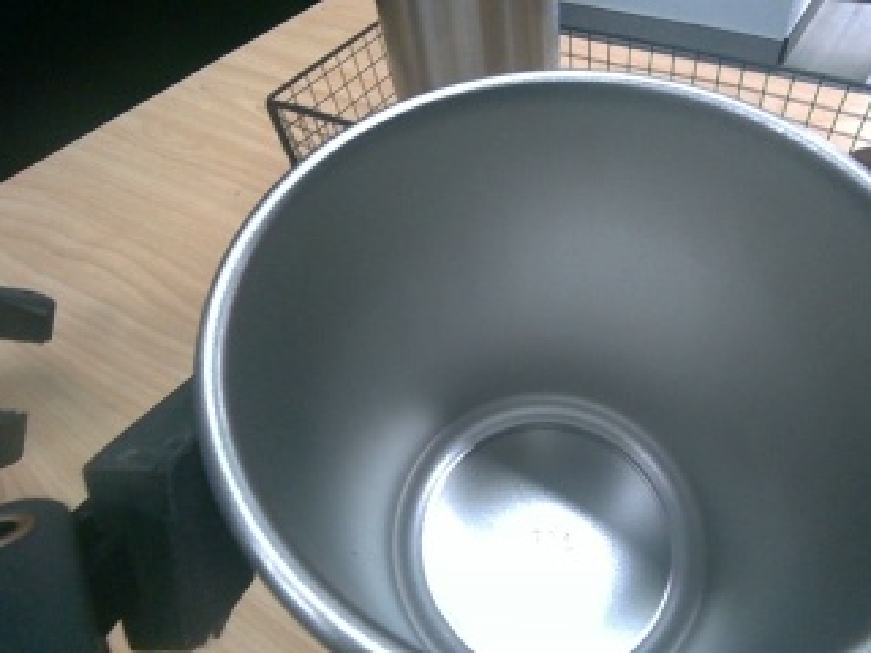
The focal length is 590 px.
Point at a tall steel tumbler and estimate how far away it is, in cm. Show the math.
Pixel: (455, 39)
Opposite edges: (387, 48), (556, 48)
Apparent span = 556 - 387 = 169 px
Real span ≈ 8.1 cm
Distance = focal length * real span / apparent span = 590 * 8.1 / 169 = 28.3 cm
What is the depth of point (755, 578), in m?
0.091
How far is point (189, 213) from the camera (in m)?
0.394
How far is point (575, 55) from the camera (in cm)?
48.7
